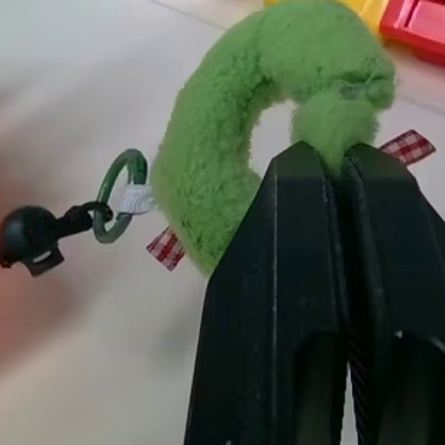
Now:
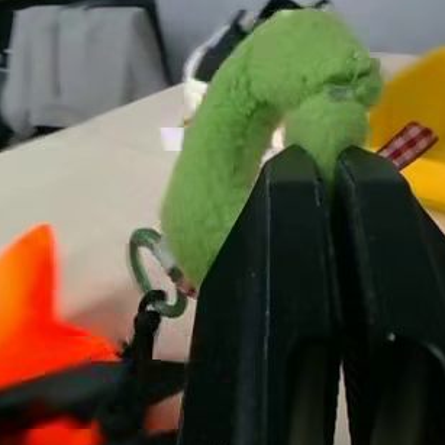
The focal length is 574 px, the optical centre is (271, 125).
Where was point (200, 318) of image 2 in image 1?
on the gripper
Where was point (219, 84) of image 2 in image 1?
moved
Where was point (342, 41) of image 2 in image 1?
moved
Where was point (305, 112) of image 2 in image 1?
moved
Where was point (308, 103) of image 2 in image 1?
moved
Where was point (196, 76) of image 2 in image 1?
out of view
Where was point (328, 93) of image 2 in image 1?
moved
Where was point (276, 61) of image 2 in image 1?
moved
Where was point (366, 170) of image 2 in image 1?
on the gripper
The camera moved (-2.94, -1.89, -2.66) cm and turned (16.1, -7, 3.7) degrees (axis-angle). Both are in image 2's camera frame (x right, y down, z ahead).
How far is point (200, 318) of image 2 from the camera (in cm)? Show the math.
In image 1: it moves with the camera, so can't triangulate
Depth ≈ 6.4 cm
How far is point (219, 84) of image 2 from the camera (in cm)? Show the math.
In image 1: it moved, so can't triangulate
Depth ≈ 12.6 cm
